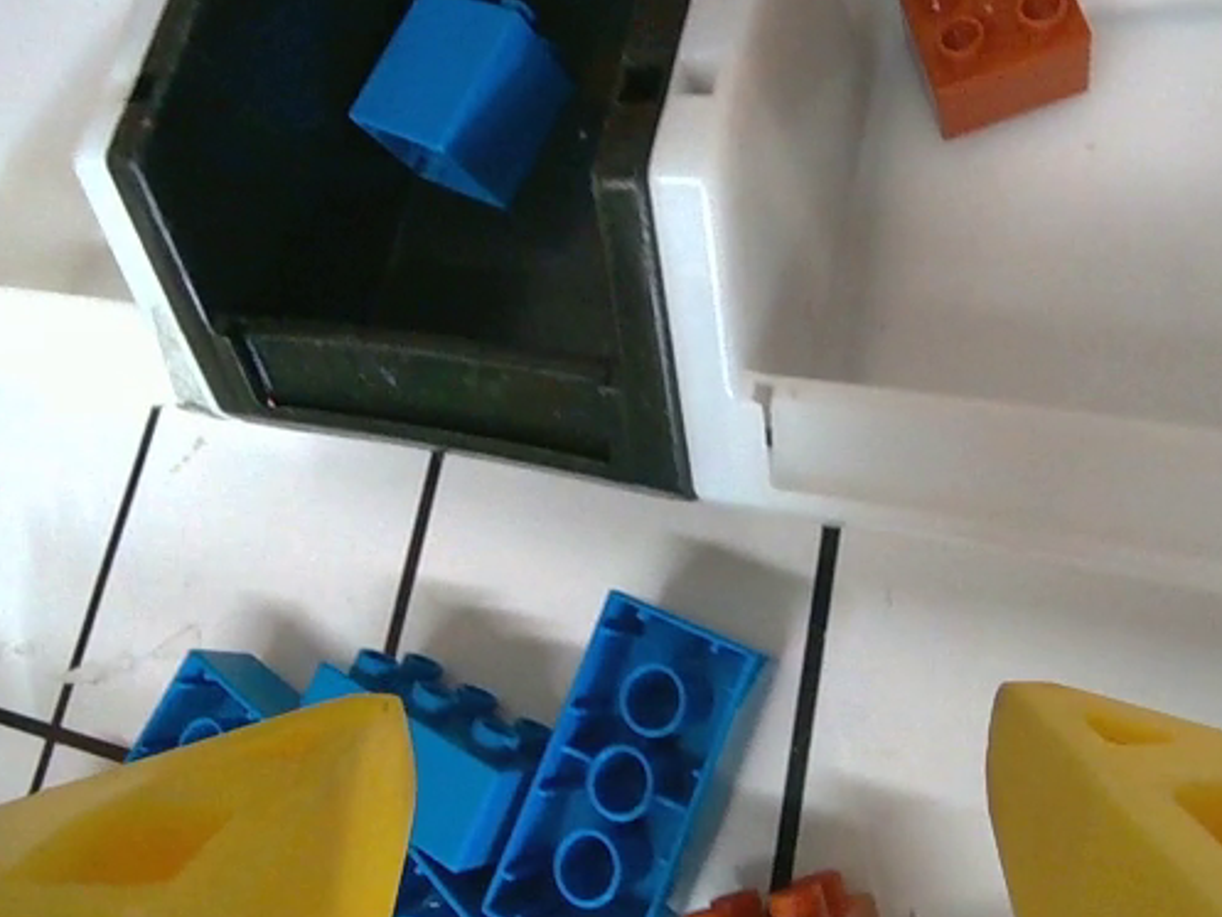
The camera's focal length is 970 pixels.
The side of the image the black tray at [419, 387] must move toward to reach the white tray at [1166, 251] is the right.
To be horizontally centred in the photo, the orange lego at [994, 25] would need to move left.
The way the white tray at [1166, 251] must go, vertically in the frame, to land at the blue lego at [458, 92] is up.
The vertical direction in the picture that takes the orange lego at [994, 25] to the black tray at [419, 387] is down.
